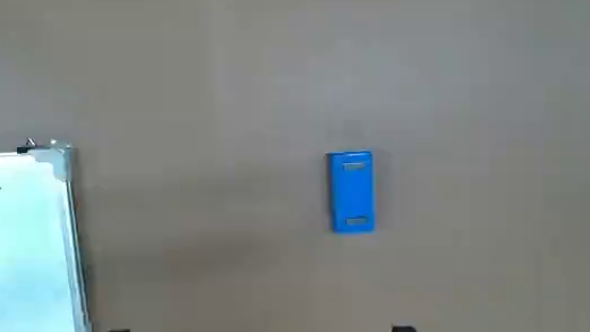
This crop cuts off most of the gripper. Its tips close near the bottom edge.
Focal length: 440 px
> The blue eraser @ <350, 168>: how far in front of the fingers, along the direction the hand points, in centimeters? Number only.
42.1
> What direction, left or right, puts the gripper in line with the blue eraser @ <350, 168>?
right
